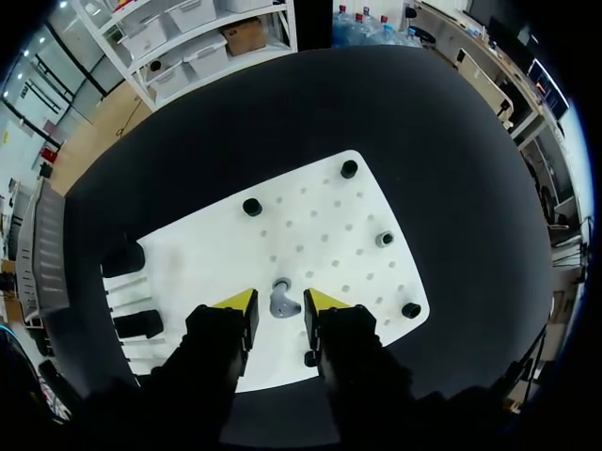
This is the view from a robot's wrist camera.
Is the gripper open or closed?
Open
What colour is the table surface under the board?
The table surface is black.
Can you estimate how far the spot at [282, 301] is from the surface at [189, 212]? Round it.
11 cm.
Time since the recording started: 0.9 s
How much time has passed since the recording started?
0.9 s
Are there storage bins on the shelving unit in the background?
Yes, there are.
